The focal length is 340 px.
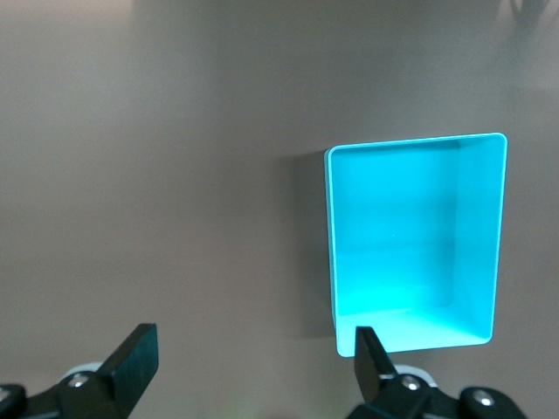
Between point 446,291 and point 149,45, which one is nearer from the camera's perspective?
point 149,45

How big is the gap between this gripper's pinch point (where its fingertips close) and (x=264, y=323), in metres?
0.41

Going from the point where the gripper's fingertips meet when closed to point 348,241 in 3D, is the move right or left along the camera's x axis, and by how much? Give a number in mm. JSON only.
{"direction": "right", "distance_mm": 117}

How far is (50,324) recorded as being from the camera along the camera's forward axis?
1.790 feet

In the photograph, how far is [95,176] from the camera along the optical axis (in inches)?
19.47

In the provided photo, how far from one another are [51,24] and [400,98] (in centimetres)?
49.2

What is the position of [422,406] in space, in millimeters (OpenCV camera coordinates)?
(40, 56, 95)

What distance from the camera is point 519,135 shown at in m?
0.50

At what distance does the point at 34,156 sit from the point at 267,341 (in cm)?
45.5

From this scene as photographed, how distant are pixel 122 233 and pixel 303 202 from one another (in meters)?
0.28

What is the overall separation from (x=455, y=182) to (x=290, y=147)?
0.26 meters

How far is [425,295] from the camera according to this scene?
1.846 ft

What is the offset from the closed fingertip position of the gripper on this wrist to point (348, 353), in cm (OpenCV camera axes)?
(10.7, 14.3, 31.5)

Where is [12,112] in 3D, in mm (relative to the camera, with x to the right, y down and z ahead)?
(-380, -140, 474)

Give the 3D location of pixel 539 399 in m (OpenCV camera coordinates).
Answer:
(0.458, 0.335, 0.597)

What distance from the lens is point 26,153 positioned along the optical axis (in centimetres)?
48.6

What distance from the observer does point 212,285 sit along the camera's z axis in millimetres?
535

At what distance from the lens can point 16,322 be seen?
54.3 cm

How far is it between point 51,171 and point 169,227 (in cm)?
18.9

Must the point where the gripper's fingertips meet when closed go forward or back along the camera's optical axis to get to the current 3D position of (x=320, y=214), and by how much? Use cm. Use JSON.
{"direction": "forward", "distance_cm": 35.4}

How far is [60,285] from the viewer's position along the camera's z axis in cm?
53.2

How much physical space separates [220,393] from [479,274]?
0.46 m

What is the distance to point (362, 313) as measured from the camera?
562mm
